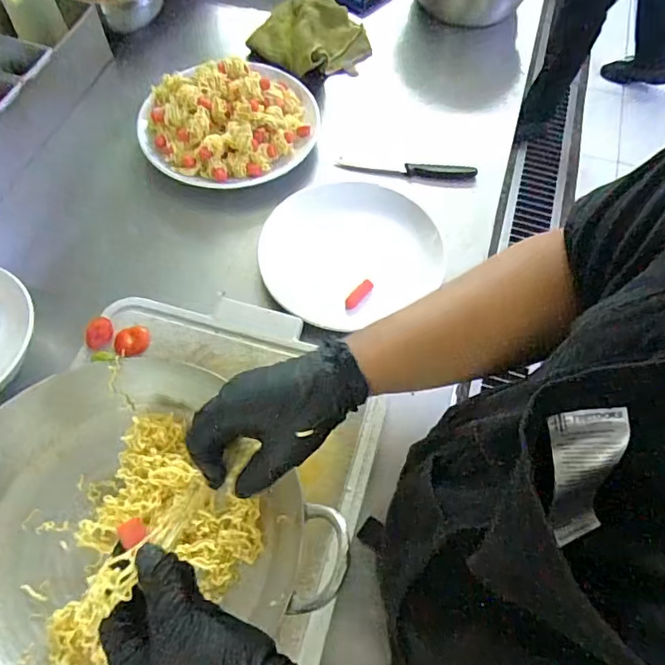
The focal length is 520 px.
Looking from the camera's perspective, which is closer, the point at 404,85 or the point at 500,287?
the point at 500,287

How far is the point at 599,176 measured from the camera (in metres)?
1.961

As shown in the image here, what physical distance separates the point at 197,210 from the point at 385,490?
441 millimetres

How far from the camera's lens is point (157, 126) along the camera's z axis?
742mm

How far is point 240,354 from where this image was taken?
1.879ft

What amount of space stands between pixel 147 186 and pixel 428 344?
51.6 centimetres

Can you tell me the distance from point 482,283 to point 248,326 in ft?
0.993

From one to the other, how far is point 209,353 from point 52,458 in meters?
0.186

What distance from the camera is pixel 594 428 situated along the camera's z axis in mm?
221

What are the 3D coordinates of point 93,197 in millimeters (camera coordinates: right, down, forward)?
(-327, -184, 712)

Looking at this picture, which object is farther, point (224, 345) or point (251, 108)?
point (251, 108)

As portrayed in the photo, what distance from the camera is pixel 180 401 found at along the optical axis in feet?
1.740

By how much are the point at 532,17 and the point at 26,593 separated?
1.109 meters

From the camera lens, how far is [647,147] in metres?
2.053

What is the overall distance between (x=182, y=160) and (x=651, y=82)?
2.198 meters

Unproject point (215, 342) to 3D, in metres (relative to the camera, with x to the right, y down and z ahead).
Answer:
(-0.133, 0.012, 0.583)

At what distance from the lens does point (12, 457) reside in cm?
48.9

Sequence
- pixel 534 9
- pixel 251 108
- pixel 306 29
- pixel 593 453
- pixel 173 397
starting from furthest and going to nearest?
pixel 534 9 > pixel 306 29 > pixel 251 108 > pixel 173 397 > pixel 593 453

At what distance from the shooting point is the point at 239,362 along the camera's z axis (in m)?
0.564

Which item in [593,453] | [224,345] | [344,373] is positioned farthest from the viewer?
[224,345]

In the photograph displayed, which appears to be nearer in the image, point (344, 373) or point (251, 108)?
point (344, 373)

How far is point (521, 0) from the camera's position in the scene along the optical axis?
2.969ft

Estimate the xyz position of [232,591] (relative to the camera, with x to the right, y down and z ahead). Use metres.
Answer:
(-0.089, 0.232, 0.455)
